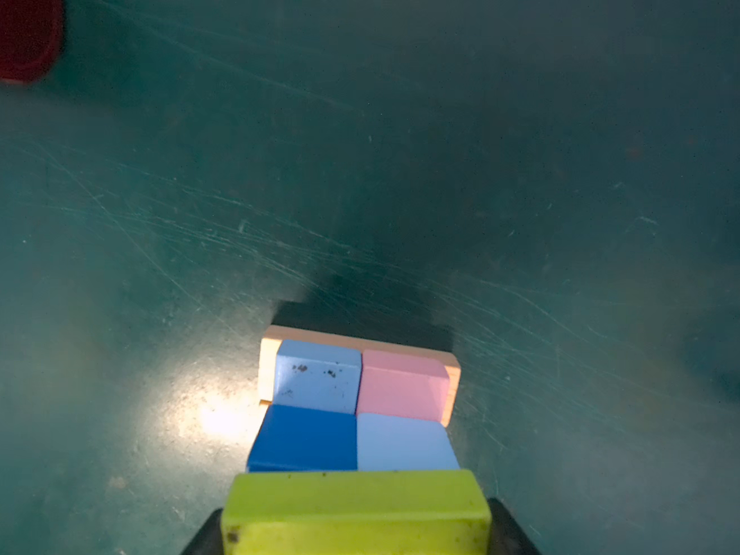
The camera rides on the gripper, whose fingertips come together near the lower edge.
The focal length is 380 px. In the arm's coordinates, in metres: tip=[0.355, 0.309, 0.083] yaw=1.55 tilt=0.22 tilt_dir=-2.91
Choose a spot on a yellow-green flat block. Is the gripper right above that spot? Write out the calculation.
Yellow-green flat block: at (356, 549)
Where the gripper would land: (337, 525)
Error right in the picture ≈ 0.005 m
Error up in the picture ≈ 0.004 m
Picture right, in the arm's axes = (cos(yaw), sin(yaw)) = (cos(1.55), sin(1.55)) = (0.021, 1.000)
Picture up, in the arm's axes = (-sin(yaw), cos(yaw)) = (-1.000, 0.021)
Move = error right × picture right + error up × picture up = 0.005 × (0.021, 1.000) + 0.004 × (-1.000, 0.021) = (-0.004, 0.005) m
Goal = tip + move = (0.355, 0.309) + (-0.004, 0.005) = (0.351, 0.314) m
Length of the move = √((-0.004)² + 0.005²) = 0.006 m
Lined up (within 0.02 m)? 0.006 < 0.02, so yes
